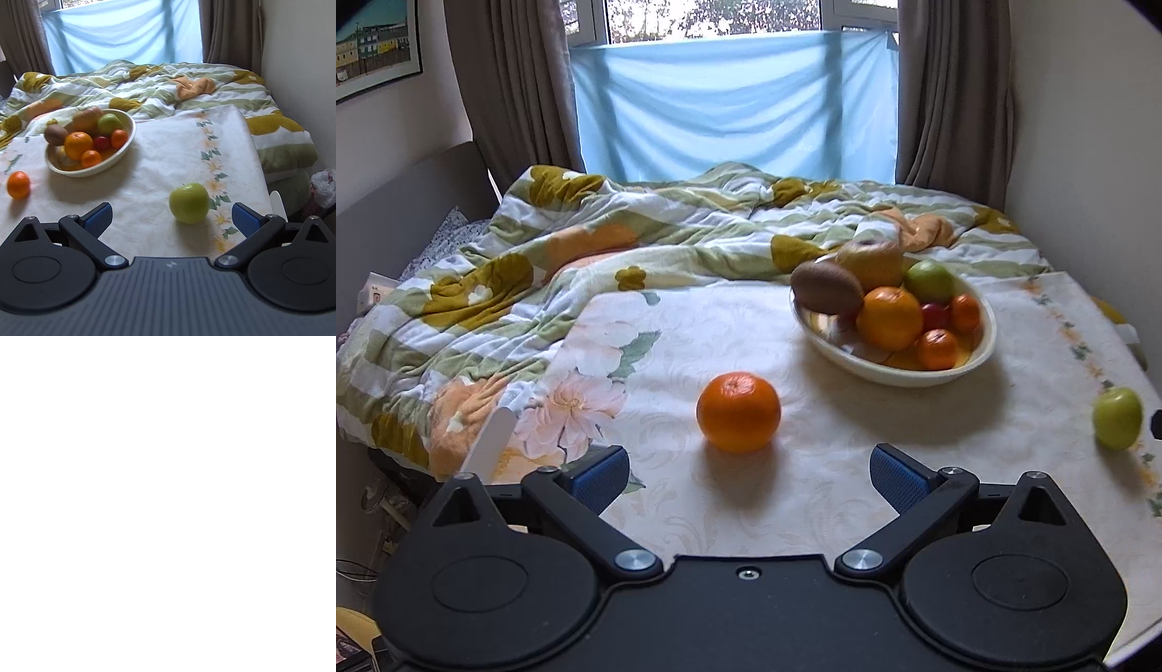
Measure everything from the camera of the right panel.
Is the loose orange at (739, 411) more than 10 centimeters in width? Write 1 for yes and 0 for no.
0
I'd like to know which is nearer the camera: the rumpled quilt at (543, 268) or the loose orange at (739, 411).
the loose orange
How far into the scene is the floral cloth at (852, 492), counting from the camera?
23.0 centimeters
